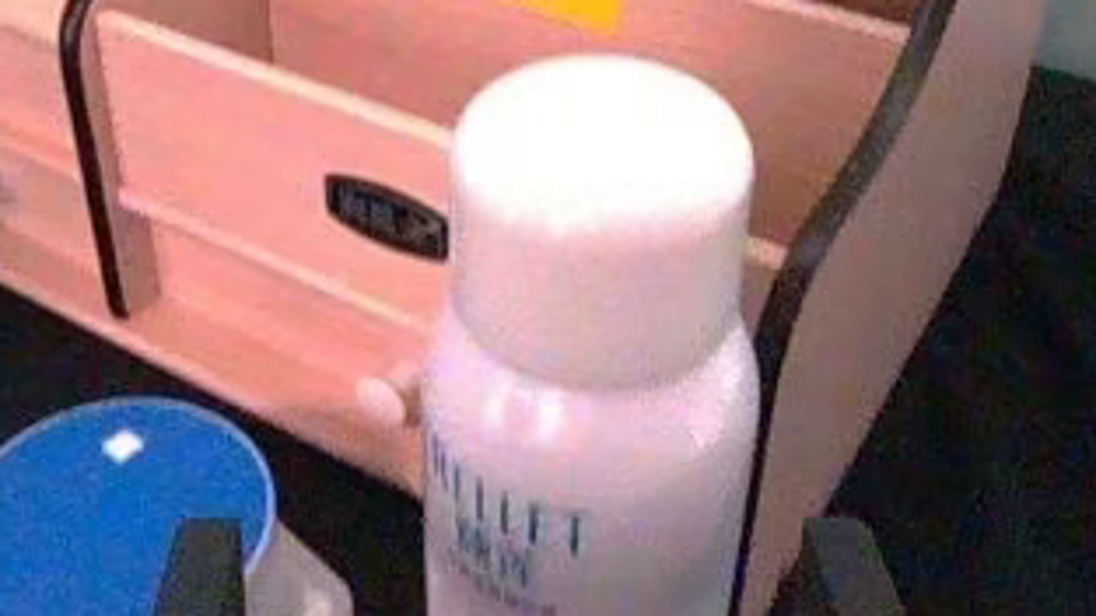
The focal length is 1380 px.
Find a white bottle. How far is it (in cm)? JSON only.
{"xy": [593, 390], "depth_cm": 16.0}
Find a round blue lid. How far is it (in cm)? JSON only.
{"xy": [57, 530], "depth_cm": 22.6}
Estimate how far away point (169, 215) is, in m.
0.31
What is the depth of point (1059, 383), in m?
0.33
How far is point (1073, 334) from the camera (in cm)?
34.0
